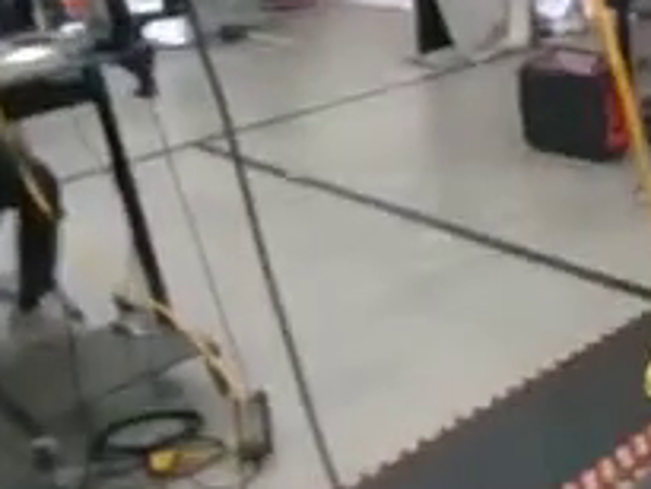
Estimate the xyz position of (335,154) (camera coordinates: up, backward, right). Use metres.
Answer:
(0.418, -5.049, 0.069)

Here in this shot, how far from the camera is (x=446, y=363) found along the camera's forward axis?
299.6 cm

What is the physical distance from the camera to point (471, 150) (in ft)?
15.820

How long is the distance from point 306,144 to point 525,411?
280.8 cm

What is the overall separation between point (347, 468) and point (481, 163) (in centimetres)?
230.5

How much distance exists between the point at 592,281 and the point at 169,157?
2.278 m

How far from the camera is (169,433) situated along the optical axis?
2843 millimetres

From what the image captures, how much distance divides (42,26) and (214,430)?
1.113 meters

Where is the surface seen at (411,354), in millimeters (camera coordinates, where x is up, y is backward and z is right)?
(-326, -3100, 258)

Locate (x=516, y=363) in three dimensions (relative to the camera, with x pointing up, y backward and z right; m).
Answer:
(-0.338, -2.916, 0.541)

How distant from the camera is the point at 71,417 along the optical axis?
290.9 cm

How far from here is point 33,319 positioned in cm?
334.6

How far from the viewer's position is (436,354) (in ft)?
10.074

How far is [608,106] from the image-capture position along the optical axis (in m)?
4.413

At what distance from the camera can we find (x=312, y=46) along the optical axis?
681.1 cm

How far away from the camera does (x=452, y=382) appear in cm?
288.8
